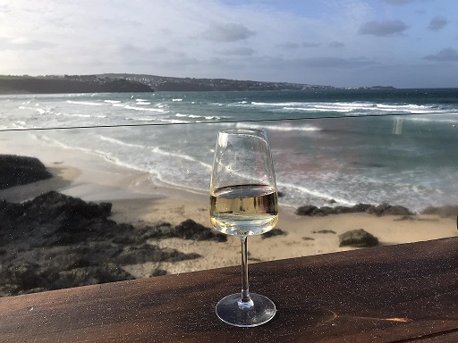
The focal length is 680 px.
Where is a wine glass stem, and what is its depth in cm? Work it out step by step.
Position in the image: (244, 276)
Edge pixels: (243, 236), (245, 306)
Span in pixels = sqrt((245 - 243)**2 + (306 - 236)**2) = 70 px
Actual span ~ 8.2 cm
Depth = focal length * actual span / span in pixels = 680 * 8.2 / 70 = 79.7 cm
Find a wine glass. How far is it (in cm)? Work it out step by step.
Position in the image: (244, 211)
Edge pixels: (242, 129), (246, 325)
Span in pixels = sqrt((246 - 242)**2 + (325 - 129)**2) = 196 px
Actual span ~ 22.7 cm
Depth = focal length * actual span / span in pixels = 680 * 22.7 / 196 = 78.8 cm
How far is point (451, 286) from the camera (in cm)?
82.0
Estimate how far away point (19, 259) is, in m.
1.140
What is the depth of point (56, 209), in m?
1.133
